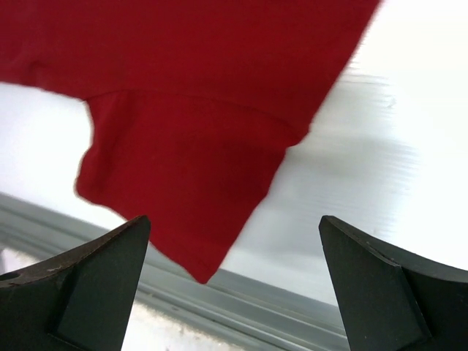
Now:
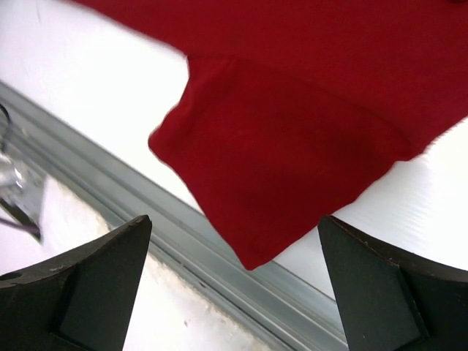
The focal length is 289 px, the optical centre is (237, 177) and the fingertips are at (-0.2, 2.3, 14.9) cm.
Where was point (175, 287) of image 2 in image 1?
[146, 319]
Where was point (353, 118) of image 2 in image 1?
[240, 118]
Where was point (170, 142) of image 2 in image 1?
[95, 184]
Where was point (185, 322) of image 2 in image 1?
[166, 348]
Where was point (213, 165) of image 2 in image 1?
[139, 194]
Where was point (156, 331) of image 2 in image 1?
out of view
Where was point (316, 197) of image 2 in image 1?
[234, 200]
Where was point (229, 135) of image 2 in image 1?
[143, 163]
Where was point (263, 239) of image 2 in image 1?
[205, 251]
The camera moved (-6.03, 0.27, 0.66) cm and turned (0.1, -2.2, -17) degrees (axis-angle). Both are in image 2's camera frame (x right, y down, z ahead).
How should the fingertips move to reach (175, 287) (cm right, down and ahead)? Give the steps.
Match in image 1: (146, 319)
Lens distortion: small
With the camera's turn undone = (146, 319) rotated by (-0.1, 2.2, 17) degrees = (121, 287)
Disparity in x = 121 - 175 = -54 px
Pixels from centre = 121 - 237 = -116 px
Depth = (focal length × move right - pixels from centre × move ahead) / disparity = (289 × (-6.03) - (-116) × 0.66) / (-54) = (-1742.67 - (-76.56)) / (-54) = -1666.11 / (-54) = 30.9 cm
Right of the camera = (x - centre x) × depth / focal length = (175 - 237) × 30.9 / 289 = -6.6 cm
Down from the camera = (y - centre y) × depth / focal length = (287 - 177) × 30.9 / 289 = 11.8 cm
From the fingertips = (right, down, depth) - fingertips = (-6.6, 11.8, 30.9) - (-0.2, 2.3, 14.9) = (-6.4, 9.5, 16.0) cm
Between the fingers? no
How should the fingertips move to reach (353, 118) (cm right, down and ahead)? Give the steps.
Match in image 1: (240, 118)
Lens distortion: small
With the camera's turn undone = (240, 118) rotated by (-0.1, 2.2, 17) degrees = (268, 123)
Disparity in x = 268 - 353 = -85 px
Pixels from centre = 268 - 237 = 31 px
Depth = (focal length × move right - pixels from centre × move ahead) / disparity = (289 × (-6.03) - 31 × 0.66) / (-85) = (-1742.67 - 20.46) / (-85) = -1763.13 / (-85) = 20.7 cm
Right of the camera = (x - centre x) × depth / focal length = (353 - 237) × 20.7 / 289 = 8.3 cm
Down from the camera = (y - centre y) × depth / focal length = (118 - 177) × 20.7 / 289 = -4.2 cm
From the fingertips = (right, down, depth) - fingertips = (8.3, -4.2, 20.7) - (-0.2, 2.3, 14.9) = (8.5, -6.5, 5.8) cm
Between the fingers? no
